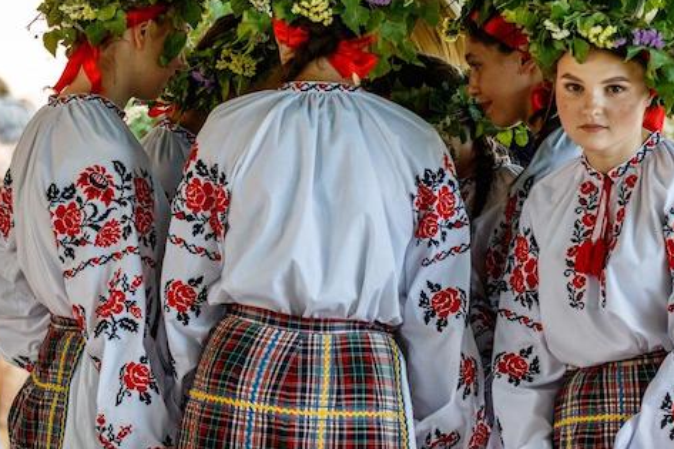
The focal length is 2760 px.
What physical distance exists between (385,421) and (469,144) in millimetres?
1113

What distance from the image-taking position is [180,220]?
540 centimetres

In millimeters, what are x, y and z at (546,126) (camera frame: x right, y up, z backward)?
(447, 210, -5886)

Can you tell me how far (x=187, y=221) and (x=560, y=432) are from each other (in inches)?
33.2

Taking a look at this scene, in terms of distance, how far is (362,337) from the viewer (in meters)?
5.24

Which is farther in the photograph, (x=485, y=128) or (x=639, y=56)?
(x=485, y=128)

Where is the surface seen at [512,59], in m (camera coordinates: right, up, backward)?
(0.38, 0.36, -5.93)

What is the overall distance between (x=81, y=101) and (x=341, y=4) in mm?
747

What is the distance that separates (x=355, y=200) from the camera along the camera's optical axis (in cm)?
519

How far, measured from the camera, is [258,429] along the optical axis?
5120 millimetres

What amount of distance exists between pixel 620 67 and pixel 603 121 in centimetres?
11

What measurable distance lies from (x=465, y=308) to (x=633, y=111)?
0.60 meters

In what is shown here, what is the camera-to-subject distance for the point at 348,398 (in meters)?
5.14

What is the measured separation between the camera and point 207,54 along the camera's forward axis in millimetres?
6375

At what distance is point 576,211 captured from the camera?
520cm

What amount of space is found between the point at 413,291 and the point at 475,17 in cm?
79

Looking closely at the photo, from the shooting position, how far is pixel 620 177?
5.09m

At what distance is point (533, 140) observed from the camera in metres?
5.99

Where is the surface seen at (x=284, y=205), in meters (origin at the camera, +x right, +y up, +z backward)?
(-0.10, 0.04, -5.22)
